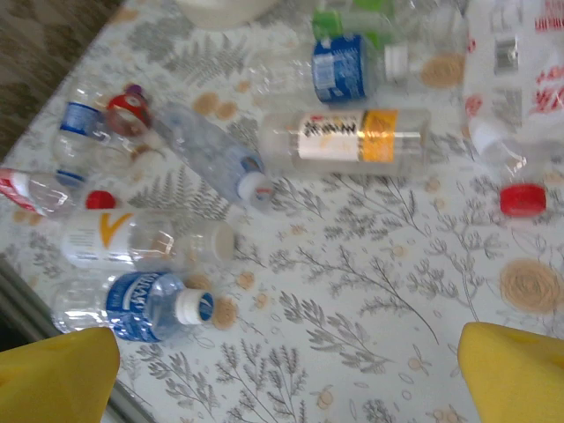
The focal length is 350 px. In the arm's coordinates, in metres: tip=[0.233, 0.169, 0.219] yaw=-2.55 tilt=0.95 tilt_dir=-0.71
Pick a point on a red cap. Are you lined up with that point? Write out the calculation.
Red cap: pixel (523, 200)
Where the gripper would land, going straight down: (382, 366)
Error right in the image ≈ 0.120 m
Error up in the image ≈ 0.106 m
Image right, in the arm's axes = (cos(yaw), sin(yaw)) = (cos(-2.55), sin(-2.55)) = (-0.830, -0.558)
Image up, in the arm's axes = (-sin(yaw), cos(yaw)) = (0.558, -0.830)
Move = error right × image right + error up × image up = 0.120 × (-0.830, -0.558) + 0.106 × (0.558, -0.830) = (-0.040, -0.155) m
Target = tip + move = (0.233, 0.169) + (-0.040, -0.155) = (0.193, 0.014) m
Length of the move = √((-0.040)² + (-0.155)²) = 0.160 m
Lined up (within 0.02 m)? 0.160 ≥ 0.02, so no
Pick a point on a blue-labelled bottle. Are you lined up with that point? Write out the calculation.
Blue-labelled bottle: pixel (145, 306)
Where the gripper would land, going straight down: (382, 366)
Error right in the image ≈ -0.183 m
Error up in the image ≈ 0.052 m
Image right, in the arm's axes = (cos(yaw), sin(yaw)) = (cos(-2.55), sin(-2.55)) = (-0.830, -0.558)
Image up, in the arm's axes = (-sin(yaw), cos(yaw)) = (0.558, -0.830)
Move = error right × image right + error up × image up = -0.183 × (-0.830, -0.558) + 0.052 × (0.558, -0.830) = (0.181, 0.059) m
Target = tip + move = (0.233, 0.169) + (0.181, 0.059) = (0.414, 0.228) m
Length of the move = √(0.181² + 0.059²) = 0.190 m
Lined up (within 0.02 m)? 0.190 ≥ 0.02, so no
